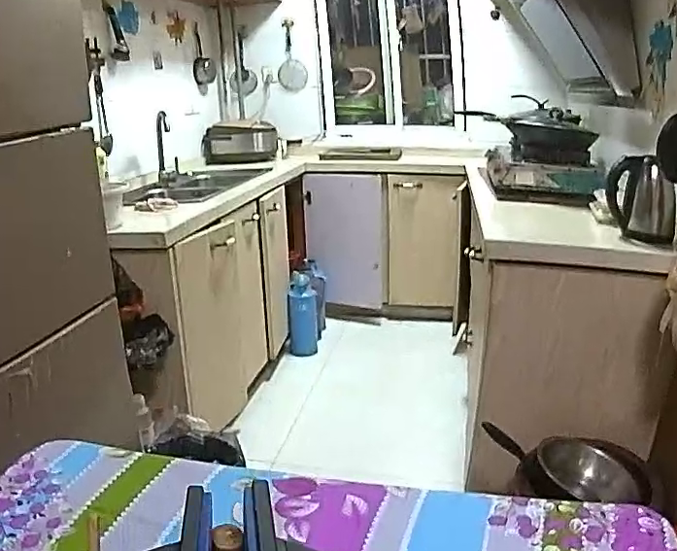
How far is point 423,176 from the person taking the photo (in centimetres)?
274.9

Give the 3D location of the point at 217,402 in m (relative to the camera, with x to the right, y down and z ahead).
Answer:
(-0.384, 0.406, 1.854)

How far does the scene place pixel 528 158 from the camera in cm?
187.4

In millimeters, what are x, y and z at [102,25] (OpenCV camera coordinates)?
(-860, -992, 2047)

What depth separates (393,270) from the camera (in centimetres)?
292.0

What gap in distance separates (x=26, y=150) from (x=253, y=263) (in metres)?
1.315

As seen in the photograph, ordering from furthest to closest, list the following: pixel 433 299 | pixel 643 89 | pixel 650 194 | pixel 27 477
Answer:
pixel 433 299, pixel 643 89, pixel 650 194, pixel 27 477

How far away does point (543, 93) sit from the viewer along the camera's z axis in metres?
2.834

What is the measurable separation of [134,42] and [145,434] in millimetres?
1664

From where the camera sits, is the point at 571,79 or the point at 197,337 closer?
the point at 197,337

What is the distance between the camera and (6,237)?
828mm

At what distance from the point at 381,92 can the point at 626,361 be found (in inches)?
90.07

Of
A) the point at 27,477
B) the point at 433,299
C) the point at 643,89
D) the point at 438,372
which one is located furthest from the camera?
the point at 433,299

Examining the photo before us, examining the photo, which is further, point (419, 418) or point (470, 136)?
point (470, 136)

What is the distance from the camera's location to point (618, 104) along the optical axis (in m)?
1.786

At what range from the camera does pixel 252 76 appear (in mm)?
3165

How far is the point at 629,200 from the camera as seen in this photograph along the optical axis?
139.6 cm

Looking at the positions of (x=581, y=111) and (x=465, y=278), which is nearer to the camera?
(x=581, y=111)

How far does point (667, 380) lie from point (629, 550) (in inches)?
40.09

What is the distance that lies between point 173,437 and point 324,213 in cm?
159.9

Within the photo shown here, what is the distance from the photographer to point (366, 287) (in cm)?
298.6

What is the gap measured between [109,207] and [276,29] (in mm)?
1771

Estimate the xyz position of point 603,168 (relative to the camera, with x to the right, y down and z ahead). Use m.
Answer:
(0.884, -0.363, 1.824)
